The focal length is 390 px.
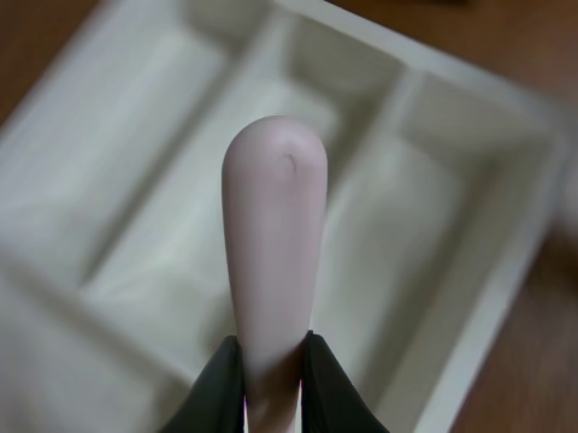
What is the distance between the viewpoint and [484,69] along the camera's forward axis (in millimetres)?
322

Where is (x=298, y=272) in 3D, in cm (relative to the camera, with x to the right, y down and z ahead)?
(0.2, 1.1, 8.0)

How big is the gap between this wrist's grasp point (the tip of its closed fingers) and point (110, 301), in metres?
0.186

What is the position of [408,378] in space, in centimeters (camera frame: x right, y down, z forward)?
(7.3, 9.9, 24.0)

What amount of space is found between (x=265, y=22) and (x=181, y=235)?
17.7cm

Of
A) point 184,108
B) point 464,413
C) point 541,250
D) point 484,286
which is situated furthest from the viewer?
point 184,108

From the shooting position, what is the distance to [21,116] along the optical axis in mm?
271

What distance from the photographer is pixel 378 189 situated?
0.295 meters

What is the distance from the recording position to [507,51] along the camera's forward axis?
326 mm

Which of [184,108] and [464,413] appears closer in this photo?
[464,413]

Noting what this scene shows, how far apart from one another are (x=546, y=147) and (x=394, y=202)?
0.100 metres

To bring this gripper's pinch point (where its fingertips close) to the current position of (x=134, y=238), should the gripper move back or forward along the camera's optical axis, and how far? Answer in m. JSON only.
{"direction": "forward", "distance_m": 0.155}

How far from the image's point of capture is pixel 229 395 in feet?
0.225

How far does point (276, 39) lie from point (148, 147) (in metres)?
0.130

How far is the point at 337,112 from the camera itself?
315 mm

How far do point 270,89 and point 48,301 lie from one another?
23.1cm

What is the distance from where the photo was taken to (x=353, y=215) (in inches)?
11.42

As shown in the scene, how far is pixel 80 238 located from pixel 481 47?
1.174 ft

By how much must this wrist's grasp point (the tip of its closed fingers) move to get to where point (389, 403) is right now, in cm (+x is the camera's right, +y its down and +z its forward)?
(6.6, 8.2, 14.7)

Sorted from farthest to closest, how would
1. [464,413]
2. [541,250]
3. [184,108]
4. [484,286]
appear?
[184,108]
[541,250]
[464,413]
[484,286]

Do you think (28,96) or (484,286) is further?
(28,96)

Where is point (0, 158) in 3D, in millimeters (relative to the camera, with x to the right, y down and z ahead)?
(-199, -40, 261)

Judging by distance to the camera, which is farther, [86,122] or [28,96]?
[28,96]

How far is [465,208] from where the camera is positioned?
11.30 inches

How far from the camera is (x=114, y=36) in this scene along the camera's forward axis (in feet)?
0.930

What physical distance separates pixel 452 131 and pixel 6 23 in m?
0.404

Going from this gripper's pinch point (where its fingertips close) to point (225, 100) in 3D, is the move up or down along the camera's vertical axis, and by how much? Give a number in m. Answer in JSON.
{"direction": "up", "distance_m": 0.115}
